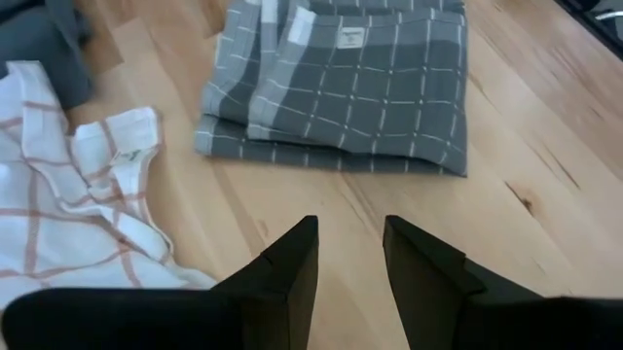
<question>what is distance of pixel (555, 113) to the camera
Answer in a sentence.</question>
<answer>The range from the camera to pixel (555, 113) is 12.3 inches.</answer>
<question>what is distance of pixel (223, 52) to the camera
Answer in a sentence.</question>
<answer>The range from the camera to pixel (223, 52) is 13.4 inches.</answer>
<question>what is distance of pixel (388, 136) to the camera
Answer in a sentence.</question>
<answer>The range from the camera to pixel (388, 136) is 10.7 inches.</answer>
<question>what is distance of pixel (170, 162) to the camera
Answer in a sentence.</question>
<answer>The range from the camera to pixel (170, 162) is 12.5 inches.</answer>
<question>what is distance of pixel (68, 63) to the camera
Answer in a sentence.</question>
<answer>The range from the camera to pixel (68, 63) is 13.2 inches.</answer>
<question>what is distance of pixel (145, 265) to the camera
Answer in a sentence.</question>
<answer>The range from the camera to pixel (145, 265) is 10.0 inches.</answer>
